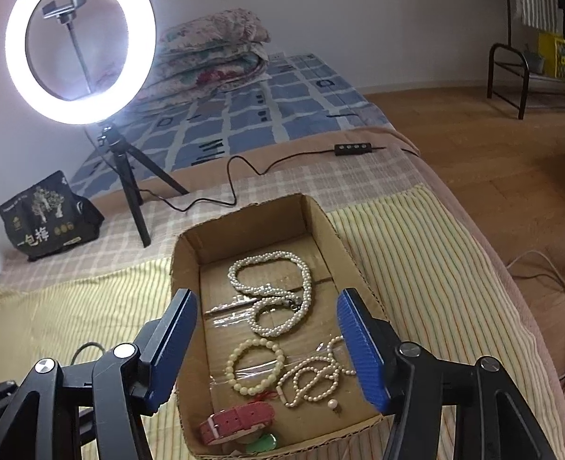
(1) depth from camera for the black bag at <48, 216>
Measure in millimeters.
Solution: ~433 millimeters.
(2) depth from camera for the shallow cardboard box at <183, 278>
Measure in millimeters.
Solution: ~310 millimeters.
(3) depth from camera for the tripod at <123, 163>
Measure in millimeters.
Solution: ~405 millimeters.
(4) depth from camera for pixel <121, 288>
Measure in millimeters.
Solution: ~372 millimeters.
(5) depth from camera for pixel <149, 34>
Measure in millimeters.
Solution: ~266 millimeters.
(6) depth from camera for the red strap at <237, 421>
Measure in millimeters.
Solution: ~176 millimeters.
